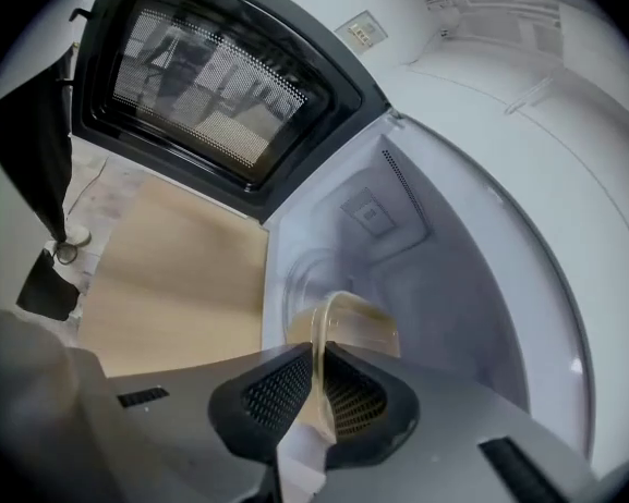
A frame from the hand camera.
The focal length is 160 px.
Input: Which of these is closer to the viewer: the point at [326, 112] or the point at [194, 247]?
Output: the point at [326, 112]
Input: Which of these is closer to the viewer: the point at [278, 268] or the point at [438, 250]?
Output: the point at [278, 268]
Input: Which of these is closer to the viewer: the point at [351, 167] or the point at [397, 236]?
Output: the point at [351, 167]
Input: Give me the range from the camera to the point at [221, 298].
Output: about 17.1 cm
